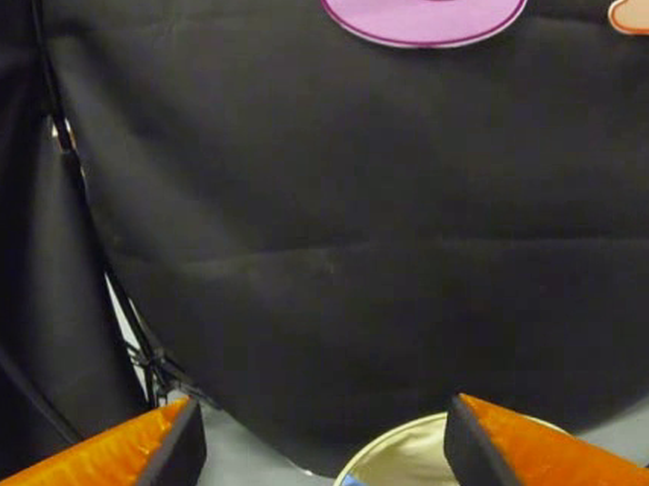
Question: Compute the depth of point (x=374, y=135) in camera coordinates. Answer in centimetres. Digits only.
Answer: 58.4

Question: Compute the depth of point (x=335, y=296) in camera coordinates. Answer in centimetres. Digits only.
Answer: 71.9

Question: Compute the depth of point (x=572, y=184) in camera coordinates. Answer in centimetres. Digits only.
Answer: 60.3

